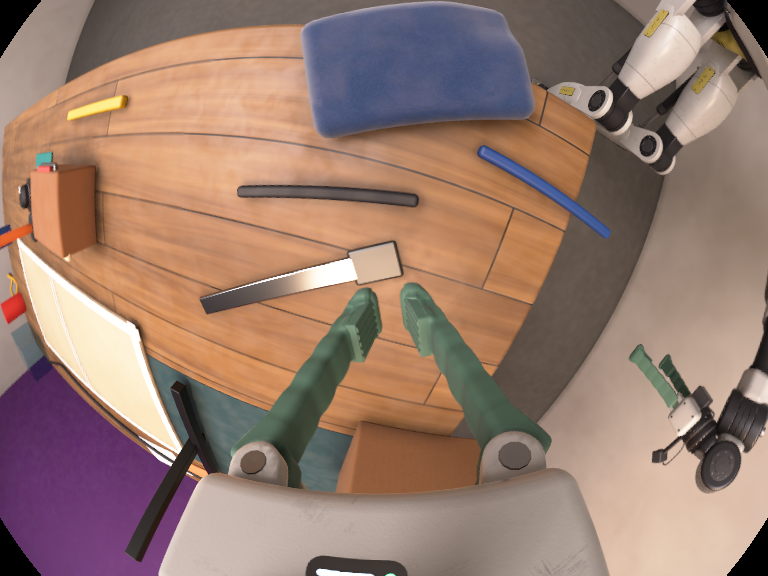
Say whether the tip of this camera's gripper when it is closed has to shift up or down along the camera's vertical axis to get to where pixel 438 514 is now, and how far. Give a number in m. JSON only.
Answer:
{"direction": "down", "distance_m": 0.032}

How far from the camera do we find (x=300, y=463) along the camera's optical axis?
1.580 feet

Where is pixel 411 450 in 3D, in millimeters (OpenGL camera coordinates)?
(43, -252, -365)

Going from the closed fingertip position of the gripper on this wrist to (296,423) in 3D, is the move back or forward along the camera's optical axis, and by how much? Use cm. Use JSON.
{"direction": "back", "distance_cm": 8.8}

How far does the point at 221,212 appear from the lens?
27.8 cm

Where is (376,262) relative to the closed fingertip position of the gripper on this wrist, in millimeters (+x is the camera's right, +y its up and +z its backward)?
(-13, 40, -109)

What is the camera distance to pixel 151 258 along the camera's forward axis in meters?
0.309

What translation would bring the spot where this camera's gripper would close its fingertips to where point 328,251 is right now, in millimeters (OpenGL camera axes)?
(-66, 53, -116)

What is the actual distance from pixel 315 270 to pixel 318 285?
1.8 centimetres

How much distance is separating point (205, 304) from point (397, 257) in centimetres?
27.5

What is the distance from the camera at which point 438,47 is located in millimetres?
170

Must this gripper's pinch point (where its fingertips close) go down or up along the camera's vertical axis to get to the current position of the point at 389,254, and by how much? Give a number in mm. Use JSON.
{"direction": "up", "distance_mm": 48}

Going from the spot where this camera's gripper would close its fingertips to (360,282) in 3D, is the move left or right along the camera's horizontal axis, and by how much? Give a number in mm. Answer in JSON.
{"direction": "left", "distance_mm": 30}

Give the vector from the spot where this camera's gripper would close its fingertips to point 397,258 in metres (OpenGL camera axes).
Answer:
(0.010, 0.044, -0.107)

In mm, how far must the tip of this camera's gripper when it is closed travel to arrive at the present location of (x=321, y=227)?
150

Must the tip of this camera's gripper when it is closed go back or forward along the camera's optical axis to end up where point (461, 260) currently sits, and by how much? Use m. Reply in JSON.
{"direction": "forward", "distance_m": 0.111}

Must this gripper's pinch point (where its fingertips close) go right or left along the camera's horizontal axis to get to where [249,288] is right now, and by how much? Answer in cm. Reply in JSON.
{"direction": "left", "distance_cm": 17.2}

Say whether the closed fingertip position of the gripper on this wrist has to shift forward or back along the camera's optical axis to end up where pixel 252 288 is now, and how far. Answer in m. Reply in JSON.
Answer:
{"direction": "forward", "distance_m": 0.131}

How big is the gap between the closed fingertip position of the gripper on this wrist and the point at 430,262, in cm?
13.0
